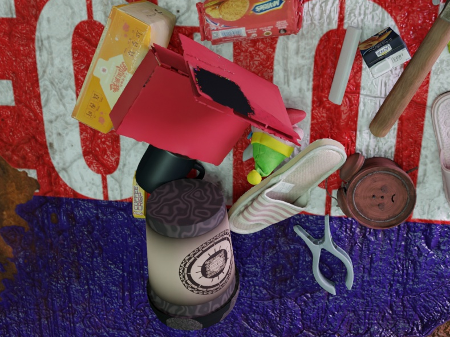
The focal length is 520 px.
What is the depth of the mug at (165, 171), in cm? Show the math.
Opposite edges: (136, 169), (205, 169)
Real size across the line of sight ≈ 12.5 cm
Apparent size = 205 - 136 = 69 px
Distance from the camera = focal length × real size / apparent size = 520 × 12.5 / 69 = 94.2 cm
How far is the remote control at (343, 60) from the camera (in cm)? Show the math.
Opposite edges: (355, 26), (334, 103)
Real size across the line of sight ≈ 13.3 cm
Apparent size = √((355 - 334)² + (103 - 26)²) = 80 px
Distance from the camera = focal length × real size / apparent size = 520 × 13.3 / 80 = 86.5 cm
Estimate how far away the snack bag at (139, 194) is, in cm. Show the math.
Opposite edges: (134, 175), (134, 217)
Real size across the line of sight ≈ 8.1 cm
Apparent size = 217 - 175 = 42 px
Distance from the camera = focal length × real size / apparent size = 520 × 8.1 / 42 = 100.3 cm
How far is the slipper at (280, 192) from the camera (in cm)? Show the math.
Opposite edges: (232, 231), (344, 148)
Real size across the line of sight ≈ 24.5 cm
Apparent size = √((344 - 232)² + (231 - 148)²) = 139 px
Distance from the camera = focal length × real size / apparent size = 520 × 24.5 / 139 = 91.7 cm
